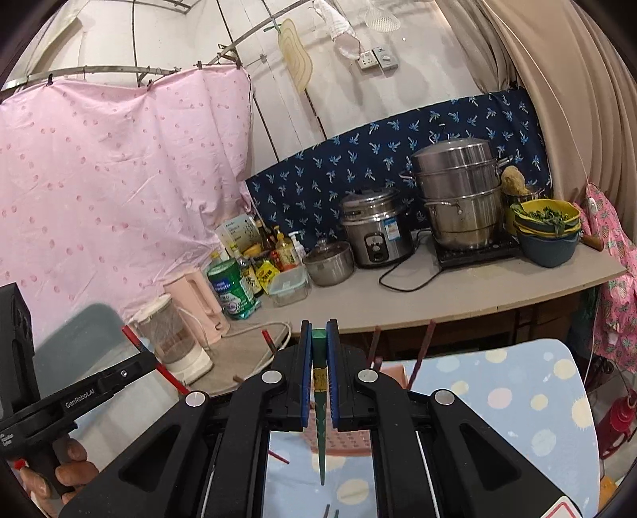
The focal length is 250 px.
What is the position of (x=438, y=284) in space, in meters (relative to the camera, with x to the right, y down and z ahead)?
(0.339, 0.048, 0.652)

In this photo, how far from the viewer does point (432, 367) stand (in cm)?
44.2

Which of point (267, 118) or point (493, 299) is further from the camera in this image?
point (267, 118)

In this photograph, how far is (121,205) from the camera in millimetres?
594

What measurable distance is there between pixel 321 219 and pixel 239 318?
2.050ft

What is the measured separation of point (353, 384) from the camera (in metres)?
0.077

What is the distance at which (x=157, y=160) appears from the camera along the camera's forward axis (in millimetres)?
757

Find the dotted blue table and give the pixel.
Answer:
[517, 397]

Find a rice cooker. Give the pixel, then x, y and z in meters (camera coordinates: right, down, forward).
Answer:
[373, 232], at (0.181, -0.121, 0.822)

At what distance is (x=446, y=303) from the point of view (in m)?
0.565

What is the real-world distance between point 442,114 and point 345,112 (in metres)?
0.460

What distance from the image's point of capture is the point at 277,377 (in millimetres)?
76

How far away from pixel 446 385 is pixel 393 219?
1.882ft

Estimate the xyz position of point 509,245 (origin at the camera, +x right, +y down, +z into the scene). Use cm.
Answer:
(58.3, -7.0, 59.8)

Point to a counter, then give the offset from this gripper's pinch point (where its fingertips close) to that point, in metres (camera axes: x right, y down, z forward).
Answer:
(457, 295), offset (0.355, 0.036, 0.440)

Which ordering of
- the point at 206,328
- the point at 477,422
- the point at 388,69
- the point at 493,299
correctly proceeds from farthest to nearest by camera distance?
the point at 388,69
the point at 206,328
the point at 493,299
the point at 477,422

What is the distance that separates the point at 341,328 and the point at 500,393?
1.403 ft

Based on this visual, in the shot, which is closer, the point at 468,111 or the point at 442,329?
the point at 442,329

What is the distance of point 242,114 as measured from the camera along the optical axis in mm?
1062

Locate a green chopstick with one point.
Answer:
(321, 438)

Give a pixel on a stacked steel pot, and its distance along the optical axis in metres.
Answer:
(457, 200), 0.590 metres

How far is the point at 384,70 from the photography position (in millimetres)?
850

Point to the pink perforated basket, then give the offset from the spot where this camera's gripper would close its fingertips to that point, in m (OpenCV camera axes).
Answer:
(341, 438), offset (0.031, 0.223, 0.181)
